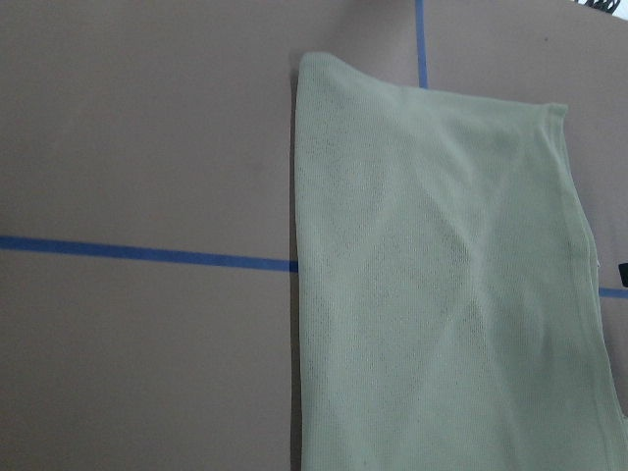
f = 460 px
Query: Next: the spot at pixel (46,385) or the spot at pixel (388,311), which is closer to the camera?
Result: It looks like the spot at pixel (46,385) is nearer.
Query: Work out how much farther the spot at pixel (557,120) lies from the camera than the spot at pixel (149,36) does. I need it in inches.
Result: My estimate is 5.7 in.
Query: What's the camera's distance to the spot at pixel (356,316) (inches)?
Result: The spot at pixel (356,316) sits about 15.5 in away.
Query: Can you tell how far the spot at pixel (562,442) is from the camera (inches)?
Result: I'd estimate 17.0 in.
